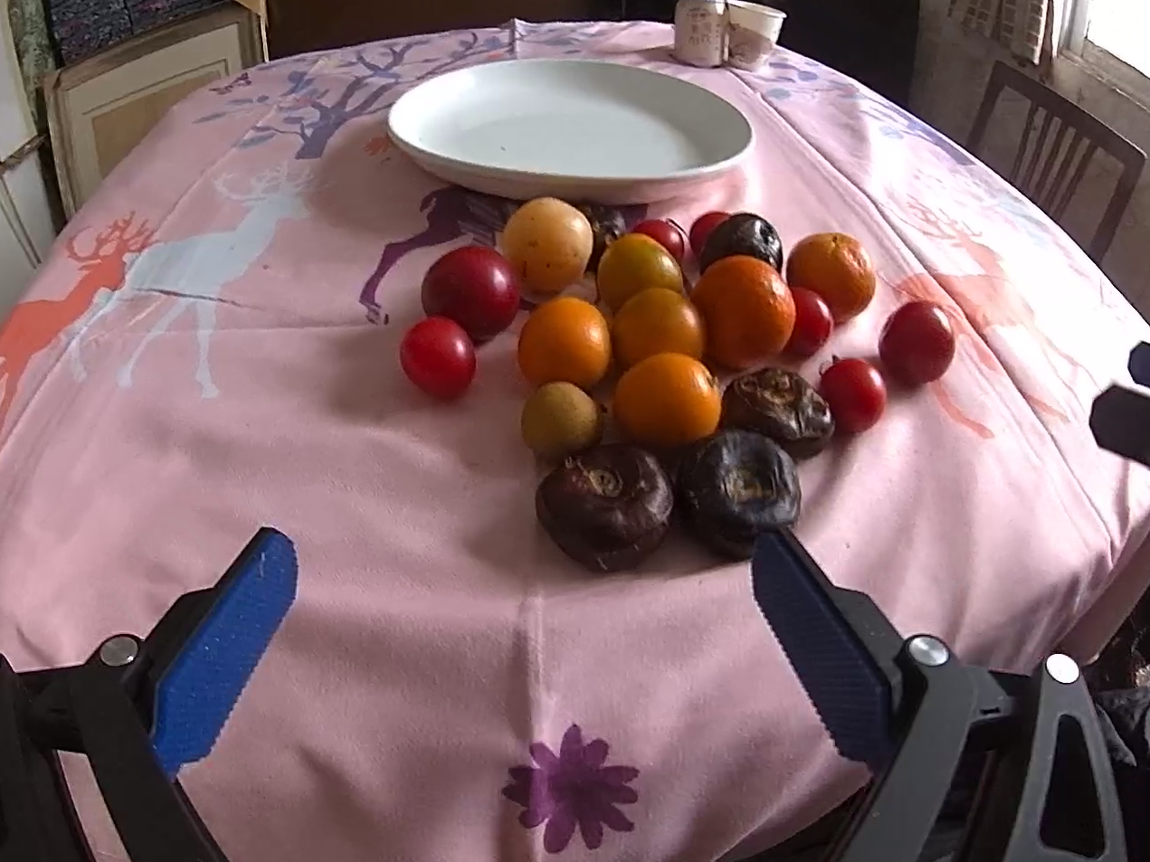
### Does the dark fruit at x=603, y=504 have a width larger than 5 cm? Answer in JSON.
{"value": false}

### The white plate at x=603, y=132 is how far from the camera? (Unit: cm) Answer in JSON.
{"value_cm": 38.9}

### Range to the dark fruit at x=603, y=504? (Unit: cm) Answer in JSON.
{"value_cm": 15.9}

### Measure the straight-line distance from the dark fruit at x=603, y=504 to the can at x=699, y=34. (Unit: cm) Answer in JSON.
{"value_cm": 62.1}

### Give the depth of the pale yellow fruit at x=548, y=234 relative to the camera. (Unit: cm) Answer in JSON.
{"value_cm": 24.0}

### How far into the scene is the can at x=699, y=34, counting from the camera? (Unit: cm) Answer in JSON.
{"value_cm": 54.8}

